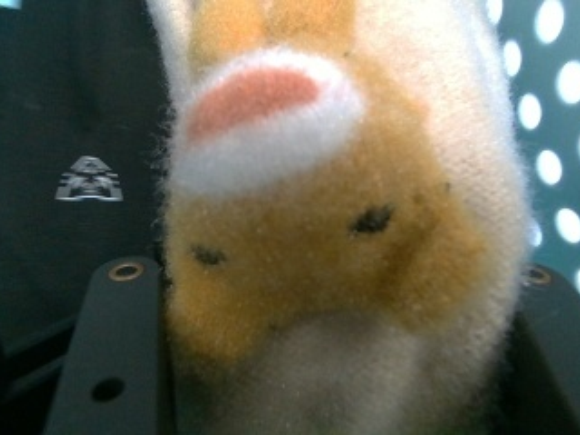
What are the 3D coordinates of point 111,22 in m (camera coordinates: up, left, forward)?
(0.060, 0.055, 0.118)

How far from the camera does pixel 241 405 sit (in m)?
0.070

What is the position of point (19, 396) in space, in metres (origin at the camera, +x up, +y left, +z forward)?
(-0.028, 0.042, 0.059)

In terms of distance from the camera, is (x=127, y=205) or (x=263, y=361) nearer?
(x=263, y=361)

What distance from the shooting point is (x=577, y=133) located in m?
0.088

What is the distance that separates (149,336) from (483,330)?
0.054 meters

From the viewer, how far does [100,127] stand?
11.1cm

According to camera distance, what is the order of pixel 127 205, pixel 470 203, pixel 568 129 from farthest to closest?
pixel 127 205 → pixel 568 129 → pixel 470 203

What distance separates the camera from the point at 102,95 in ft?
0.369

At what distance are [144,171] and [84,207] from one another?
1.9cm

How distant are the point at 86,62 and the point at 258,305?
0.310 ft

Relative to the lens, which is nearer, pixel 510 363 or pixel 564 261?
pixel 510 363

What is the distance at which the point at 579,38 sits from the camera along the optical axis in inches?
3.25

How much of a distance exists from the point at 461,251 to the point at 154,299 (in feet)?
0.176

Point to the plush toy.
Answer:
[332,236]

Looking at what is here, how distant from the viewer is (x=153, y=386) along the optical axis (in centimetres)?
5.2

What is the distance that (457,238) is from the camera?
0.208 feet

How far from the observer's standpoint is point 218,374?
69 mm
